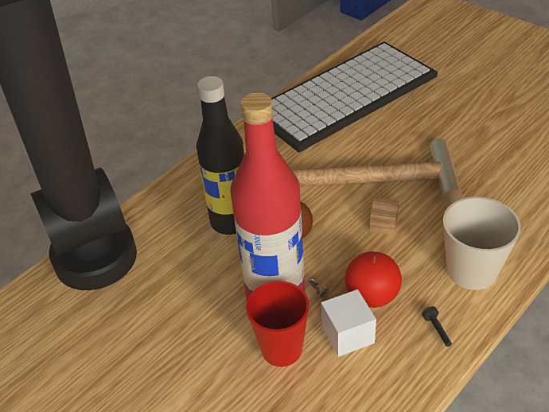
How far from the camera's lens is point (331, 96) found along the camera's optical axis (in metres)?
1.169

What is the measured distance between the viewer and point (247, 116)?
69.3cm

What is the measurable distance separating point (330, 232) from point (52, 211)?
0.367 meters

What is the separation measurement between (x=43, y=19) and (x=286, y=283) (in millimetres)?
383

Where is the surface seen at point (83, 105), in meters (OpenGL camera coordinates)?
(-0.707, 0.373, -2.635)

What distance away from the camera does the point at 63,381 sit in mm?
833

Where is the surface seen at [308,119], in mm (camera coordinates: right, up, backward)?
(54, 137, -1130)

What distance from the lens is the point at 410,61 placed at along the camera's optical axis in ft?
4.027

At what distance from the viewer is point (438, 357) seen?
82.5cm

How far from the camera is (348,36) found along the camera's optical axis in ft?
9.355

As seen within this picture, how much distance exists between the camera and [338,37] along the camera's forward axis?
2852mm

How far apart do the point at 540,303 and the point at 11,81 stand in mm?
1586

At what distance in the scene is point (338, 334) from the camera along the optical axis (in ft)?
2.633

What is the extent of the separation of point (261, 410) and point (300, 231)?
0.671ft

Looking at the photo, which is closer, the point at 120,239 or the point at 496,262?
the point at 496,262

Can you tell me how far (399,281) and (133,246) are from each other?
0.353 meters

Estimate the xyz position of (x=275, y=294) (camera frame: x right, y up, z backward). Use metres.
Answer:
(0.001, -0.102, -0.821)

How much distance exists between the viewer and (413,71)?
1.204 m

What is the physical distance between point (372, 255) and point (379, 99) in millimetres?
386
